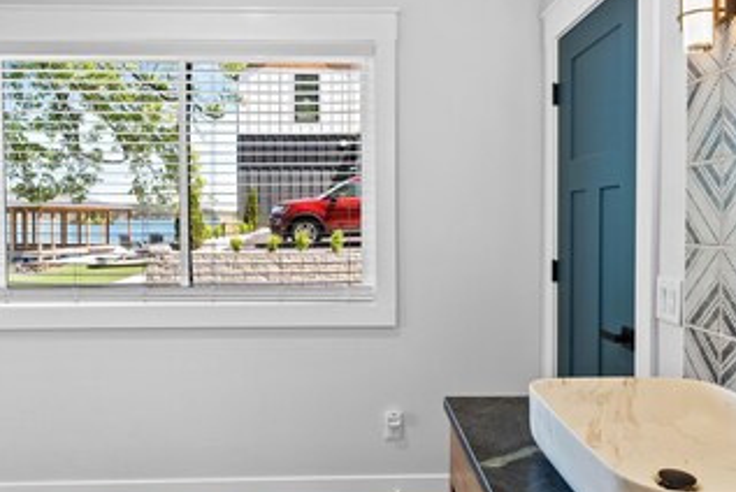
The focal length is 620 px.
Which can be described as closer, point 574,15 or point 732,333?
point 732,333

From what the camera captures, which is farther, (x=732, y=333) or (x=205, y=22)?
(x=205, y=22)

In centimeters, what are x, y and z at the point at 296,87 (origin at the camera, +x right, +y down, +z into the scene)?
(-31, -69, 267)

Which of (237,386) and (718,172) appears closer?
(718,172)

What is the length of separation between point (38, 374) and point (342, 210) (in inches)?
57.8

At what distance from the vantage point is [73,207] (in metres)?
2.65

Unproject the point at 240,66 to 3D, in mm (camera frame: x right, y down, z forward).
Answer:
(-548, -777, 2661)

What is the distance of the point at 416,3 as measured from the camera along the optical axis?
2624 mm

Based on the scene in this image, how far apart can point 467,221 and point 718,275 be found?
51.7 inches

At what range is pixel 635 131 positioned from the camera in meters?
1.84

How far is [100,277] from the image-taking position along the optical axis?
2681mm

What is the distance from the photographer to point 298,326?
2.66 meters

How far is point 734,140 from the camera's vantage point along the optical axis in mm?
1353

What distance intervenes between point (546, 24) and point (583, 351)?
1341 mm

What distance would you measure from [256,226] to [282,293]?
0.32 m

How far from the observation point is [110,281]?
8.80ft

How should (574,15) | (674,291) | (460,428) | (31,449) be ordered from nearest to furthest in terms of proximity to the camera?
(460,428), (674,291), (574,15), (31,449)

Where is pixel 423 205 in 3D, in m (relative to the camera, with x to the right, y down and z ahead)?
(0.24, -0.18, 2.66)

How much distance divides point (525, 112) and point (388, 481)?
171cm

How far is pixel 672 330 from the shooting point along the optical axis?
164 centimetres

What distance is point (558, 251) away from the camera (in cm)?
251

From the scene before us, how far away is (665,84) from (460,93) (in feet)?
3.62

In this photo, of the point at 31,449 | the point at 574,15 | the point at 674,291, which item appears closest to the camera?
the point at 674,291
